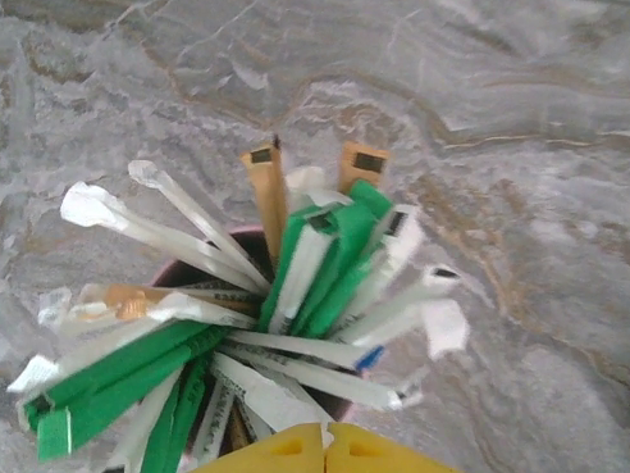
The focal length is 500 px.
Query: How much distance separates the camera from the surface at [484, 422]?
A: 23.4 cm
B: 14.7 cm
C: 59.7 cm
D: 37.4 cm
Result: D
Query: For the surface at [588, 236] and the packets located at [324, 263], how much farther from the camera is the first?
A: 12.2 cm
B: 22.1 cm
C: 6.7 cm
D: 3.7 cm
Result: B
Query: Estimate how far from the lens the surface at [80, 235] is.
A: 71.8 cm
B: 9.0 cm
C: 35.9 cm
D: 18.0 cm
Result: C
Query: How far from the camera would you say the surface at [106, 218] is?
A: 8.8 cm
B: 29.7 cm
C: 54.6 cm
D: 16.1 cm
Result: D
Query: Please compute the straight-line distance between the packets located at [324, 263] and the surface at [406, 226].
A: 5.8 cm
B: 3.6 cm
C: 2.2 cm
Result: B
